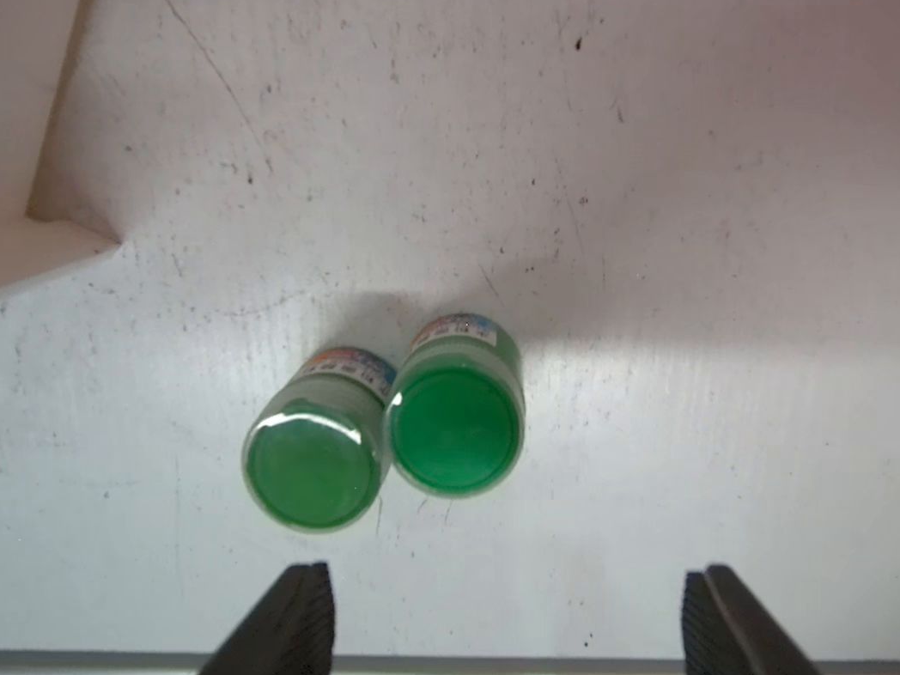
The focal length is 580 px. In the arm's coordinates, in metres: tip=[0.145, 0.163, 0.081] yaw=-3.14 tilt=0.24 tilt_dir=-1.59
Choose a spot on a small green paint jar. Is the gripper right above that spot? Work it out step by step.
Small green paint jar: at (458, 396)
Going straight down, the gripper lands at: (522, 455)
Error right in the picture ≈ -0.015 m
Error up in the picture ≈ 0.015 m
Picture right, in the arm's axes = (cos(yaw), sin(yaw)) = (cos(-3.14), sin(-3.14)) = (-1.000, -0.002)
Picture up, in the arm's axes = (-sin(yaw), cos(yaw)) = (0.002, -1.000)
Move = error right * picture right + error up * picture up = -0.015 * (-1.000, -0.002) + 0.015 * (0.002, -1.000) = (0.015, -0.015) m
New position = tip + move = (0.145, 0.163) + (0.015, -0.015) = (0.160, 0.148) m
Length of the move = sqrt(0.015^2 + (-0.015)^2) = 0.021 m
Lined up (within 0.02 m)? 0.021 >= 0.02, so no
